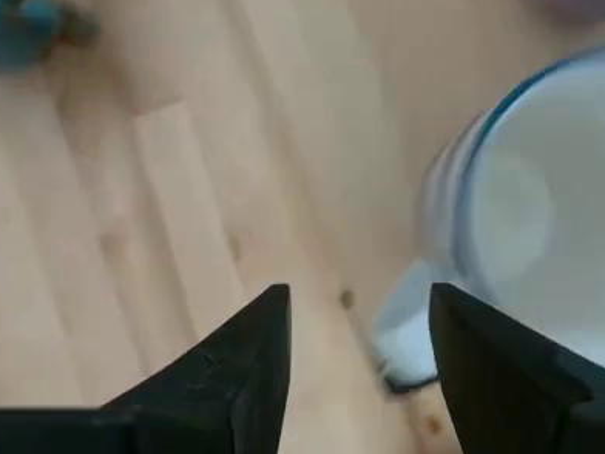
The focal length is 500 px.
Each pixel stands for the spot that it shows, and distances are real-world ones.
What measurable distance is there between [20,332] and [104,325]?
0.200 feet

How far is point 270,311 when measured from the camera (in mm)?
91

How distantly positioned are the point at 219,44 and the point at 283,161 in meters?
0.10

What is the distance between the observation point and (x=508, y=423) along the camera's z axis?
72 mm

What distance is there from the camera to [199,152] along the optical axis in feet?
1.23

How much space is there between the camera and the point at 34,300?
1.229 ft

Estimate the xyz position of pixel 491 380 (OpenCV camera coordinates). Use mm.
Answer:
(29, 24, 77)

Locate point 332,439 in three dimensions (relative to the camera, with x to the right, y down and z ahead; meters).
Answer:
(0.023, 0.158, 0.375)

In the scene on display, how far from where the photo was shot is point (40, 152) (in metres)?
0.38

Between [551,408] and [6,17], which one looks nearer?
[551,408]

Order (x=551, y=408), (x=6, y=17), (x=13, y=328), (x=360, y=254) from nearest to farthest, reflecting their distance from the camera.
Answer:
(x=551, y=408)
(x=360, y=254)
(x=6, y=17)
(x=13, y=328)

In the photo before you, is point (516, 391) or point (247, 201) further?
point (247, 201)

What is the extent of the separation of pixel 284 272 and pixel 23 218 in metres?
0.20

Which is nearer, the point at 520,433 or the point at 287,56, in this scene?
the point at 520,433

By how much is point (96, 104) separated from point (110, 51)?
0.134 ft

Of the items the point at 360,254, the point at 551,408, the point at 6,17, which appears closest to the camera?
the point at 551,408

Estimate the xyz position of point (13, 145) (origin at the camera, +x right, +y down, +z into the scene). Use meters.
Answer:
(-0.214, -0.060, 0.375)

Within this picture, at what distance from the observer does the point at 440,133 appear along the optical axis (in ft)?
0.76

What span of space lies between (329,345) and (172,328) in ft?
0.38

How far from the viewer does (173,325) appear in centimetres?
37.5

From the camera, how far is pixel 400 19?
0.23 meters

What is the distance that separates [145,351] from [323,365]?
131mm

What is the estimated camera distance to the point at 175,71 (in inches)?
14.79
